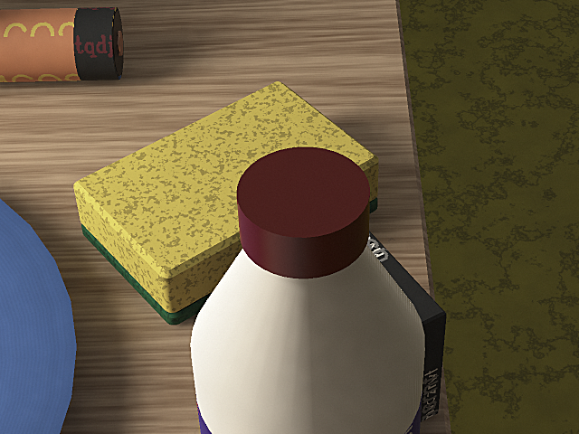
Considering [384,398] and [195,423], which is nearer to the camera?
[384,398]

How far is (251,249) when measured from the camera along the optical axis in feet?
0.944

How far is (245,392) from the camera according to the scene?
0.994ft

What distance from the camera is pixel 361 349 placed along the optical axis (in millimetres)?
299

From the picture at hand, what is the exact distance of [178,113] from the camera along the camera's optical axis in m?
0.574

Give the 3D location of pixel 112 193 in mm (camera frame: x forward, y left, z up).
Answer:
(495, 68, 9)

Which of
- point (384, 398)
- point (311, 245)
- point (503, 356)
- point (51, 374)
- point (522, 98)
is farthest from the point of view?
point (522, 98)

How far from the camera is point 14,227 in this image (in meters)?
0.501

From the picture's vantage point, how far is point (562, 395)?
58.04 inches

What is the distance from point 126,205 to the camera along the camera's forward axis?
489 mm

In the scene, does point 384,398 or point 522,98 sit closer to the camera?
point 384,398

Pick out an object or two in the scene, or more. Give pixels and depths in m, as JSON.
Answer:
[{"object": "sponge", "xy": [192, 198], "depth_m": 0.491}]

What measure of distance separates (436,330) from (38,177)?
8.23 inches

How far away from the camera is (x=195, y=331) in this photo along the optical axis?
1.057ft

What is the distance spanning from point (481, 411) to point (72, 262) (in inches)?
40.18

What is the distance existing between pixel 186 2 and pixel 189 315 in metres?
0.210

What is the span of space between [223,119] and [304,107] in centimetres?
3.4

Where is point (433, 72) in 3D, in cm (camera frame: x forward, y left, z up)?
(191.4, -21.6, 21.6)
